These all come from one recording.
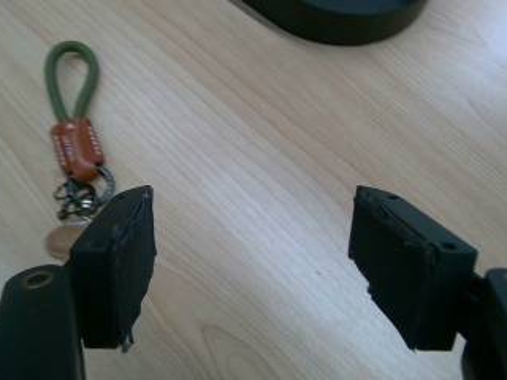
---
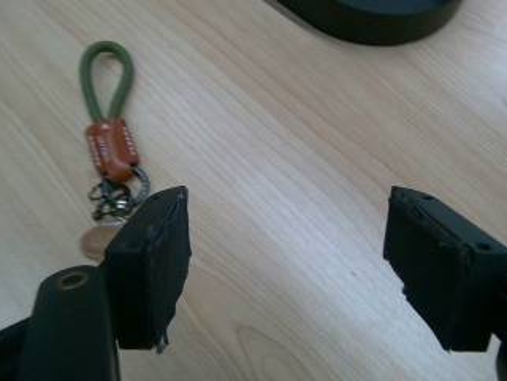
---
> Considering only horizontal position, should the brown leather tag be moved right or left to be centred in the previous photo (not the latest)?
right
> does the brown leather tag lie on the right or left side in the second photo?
left
